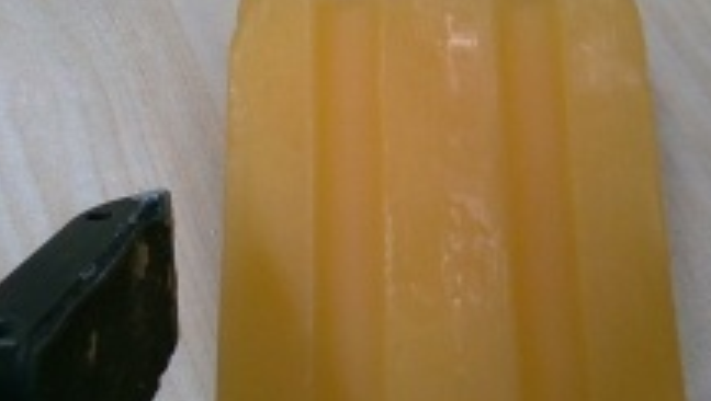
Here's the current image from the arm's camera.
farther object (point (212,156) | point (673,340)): point (212,156)
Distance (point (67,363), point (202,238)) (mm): 79
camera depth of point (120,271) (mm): 78
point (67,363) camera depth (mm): 68
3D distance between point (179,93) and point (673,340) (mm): 106
